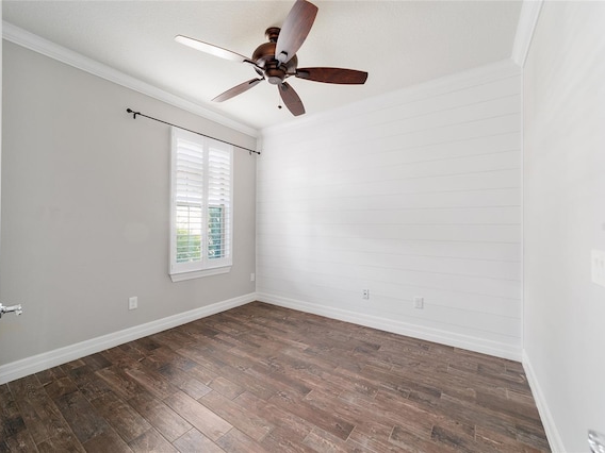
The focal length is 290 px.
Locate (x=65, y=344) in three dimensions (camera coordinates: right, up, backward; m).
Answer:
(-2.05, -1.02, -2.48)

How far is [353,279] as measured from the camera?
356 centimetres

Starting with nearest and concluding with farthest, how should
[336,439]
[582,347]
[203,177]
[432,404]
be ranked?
1. [582,347]
2. [336,439]
3. [432,404]
4. [203,177]

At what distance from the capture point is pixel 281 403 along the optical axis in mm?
1996

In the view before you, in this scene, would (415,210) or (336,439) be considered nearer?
(336,439)

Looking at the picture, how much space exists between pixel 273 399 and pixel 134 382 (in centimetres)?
109

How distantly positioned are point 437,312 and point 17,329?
12.1ft

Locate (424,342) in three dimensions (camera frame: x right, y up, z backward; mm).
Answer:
(1249, -1195, -2984)

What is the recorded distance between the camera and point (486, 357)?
2.67 m

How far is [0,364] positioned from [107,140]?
6.54 ft

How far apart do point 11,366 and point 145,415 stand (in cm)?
126

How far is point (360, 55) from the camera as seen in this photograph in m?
2.57

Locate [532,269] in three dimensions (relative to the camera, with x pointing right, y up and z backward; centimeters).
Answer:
(179, -34, -228)

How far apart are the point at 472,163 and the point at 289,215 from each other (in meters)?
2.31

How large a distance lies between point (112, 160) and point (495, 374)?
12.9 feet

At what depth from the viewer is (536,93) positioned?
206 centimetres

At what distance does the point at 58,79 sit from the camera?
2447mm

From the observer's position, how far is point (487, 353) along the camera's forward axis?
273cm

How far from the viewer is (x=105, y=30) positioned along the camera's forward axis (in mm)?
2251

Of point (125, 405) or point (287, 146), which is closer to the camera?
point (125, 405)

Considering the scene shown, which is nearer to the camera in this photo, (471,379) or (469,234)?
(471,379)

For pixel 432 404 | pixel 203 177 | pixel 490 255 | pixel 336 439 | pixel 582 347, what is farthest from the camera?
pixel 203 177

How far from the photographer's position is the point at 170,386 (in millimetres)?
2173
